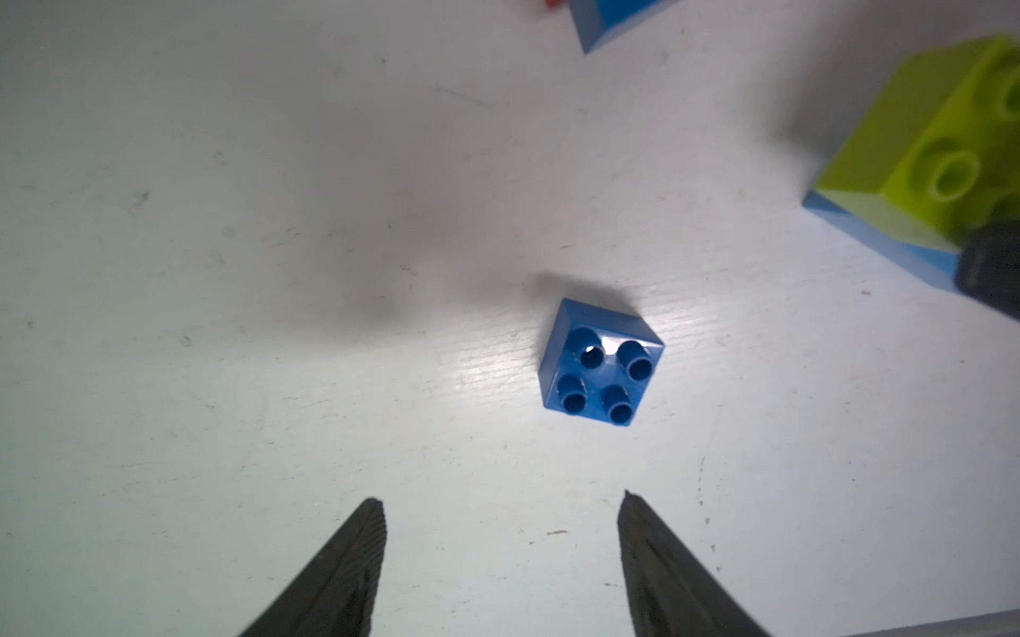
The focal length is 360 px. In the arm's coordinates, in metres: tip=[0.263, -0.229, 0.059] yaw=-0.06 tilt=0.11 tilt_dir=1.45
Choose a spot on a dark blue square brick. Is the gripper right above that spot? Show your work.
Dark blue square brick: pixel (603, 350)
Going straight down, the gripper lands at: (505, 405)
Offset right in the picture ≈ 0.029 m
Offset up in the picture ≈ 0.034 m
Picture right, in the arm's axes = (cos(yaw), sin(yaw)) = (cos(-0.06), sin(-0.06)) = (0.998, -0.060)
Picture up, in the arm's axes = (-sin(yaw), cos(yaw)) = (0.060, 0.998)
Move = offset right * picture right + offset up * picture up = 0.029 * (0.998, -0.060) + 0.034 * (0.060, 0.998) = (0.031, 0.032) m
Goal = tip + move = (0.263, -0.229) + (0.031, 0.032) = (0.294, -0.197) m
Distance to move = sqrt(0.031^2 + 0.032^2) = 0.045 m
Lined up (within 0.02 m)? 0.045 >= 0.02, so no
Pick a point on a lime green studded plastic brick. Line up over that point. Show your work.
Lime green studded plastic brick: pixel (922, 171)
Going straight down, the gripper lands at: (505, 405)
Offset right in the picture ≈ 0.093 m
Offset up in the picture ≈ 0.080 m
Picture right, in the arm's axes = (cos(yaw), sin(yaw)) = (cos(-0.06), sin(-0.06)) = (0.998, -0.060)
Picture up, in the arm's axes = (-sin(yaw), cos(yaw)) = (0.060, 0.998)
Move = offset right * picture right + offset up * picture up = 0.093 * (0.998, -0.060) + 0.080 * (0.060, 0.998) = (0.098, 0.074) m
Goal = tip + move = (0.263, -0.229) + (0.098, 0.074) = (0.361, -0.155) m
Distance to move = sqrt(0.098^2 + 0.074^2) = 0.123 m
Lined up to begin with (within 0.02 m)? 0.123 >= 0.02, so no
